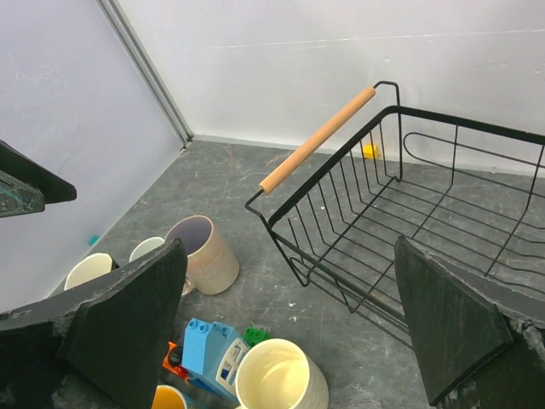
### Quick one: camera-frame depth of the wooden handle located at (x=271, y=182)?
~18.9 inches

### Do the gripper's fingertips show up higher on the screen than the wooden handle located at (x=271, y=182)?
no

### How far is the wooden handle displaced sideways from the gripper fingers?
1.0 inches left

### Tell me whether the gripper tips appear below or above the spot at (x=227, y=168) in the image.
below

